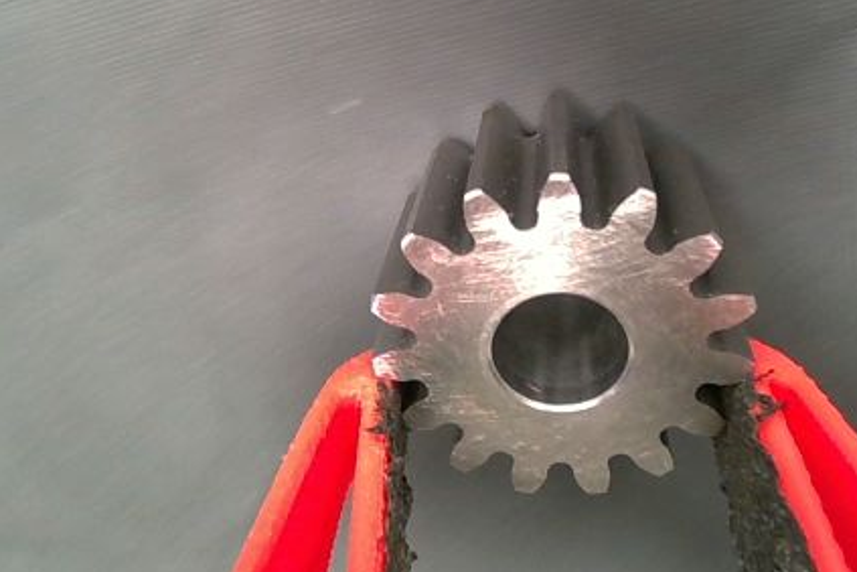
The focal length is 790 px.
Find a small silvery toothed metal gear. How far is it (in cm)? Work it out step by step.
Location: (543, 282)
Opposite edges: (396, 235), (745, 360)
Size in the image = √((745 − 396)² + (360 − 235)²) = 371 px
Actual size ≈ 3.9 cm
Depth = focal length × actual size / size in the image = 790 × 3.9 / 371 = 8.3 cm
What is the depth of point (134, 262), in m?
0.116
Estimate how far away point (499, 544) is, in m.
0.136
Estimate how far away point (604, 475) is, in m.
0.090
